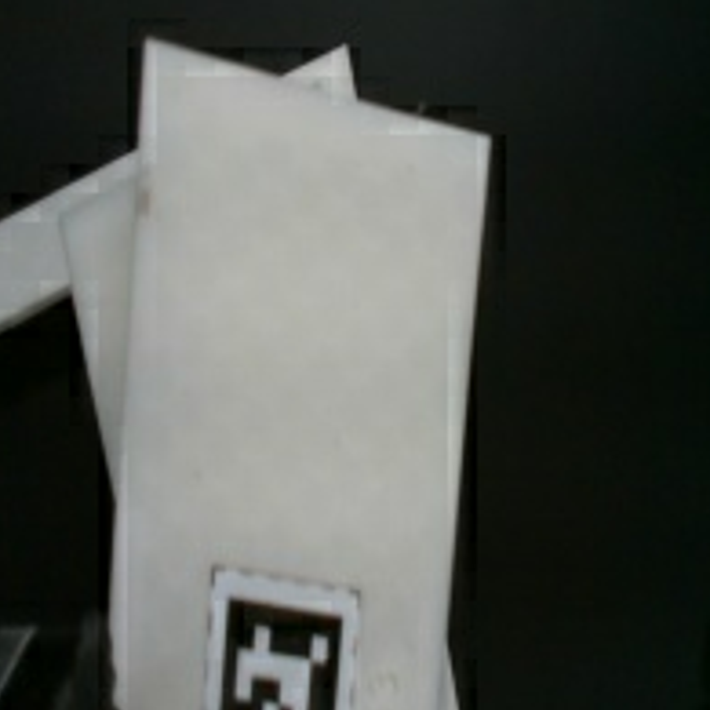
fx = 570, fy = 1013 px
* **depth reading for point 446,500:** 98 millimeters
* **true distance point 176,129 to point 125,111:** 176 millimeters
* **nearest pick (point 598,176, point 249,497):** Point 249,497
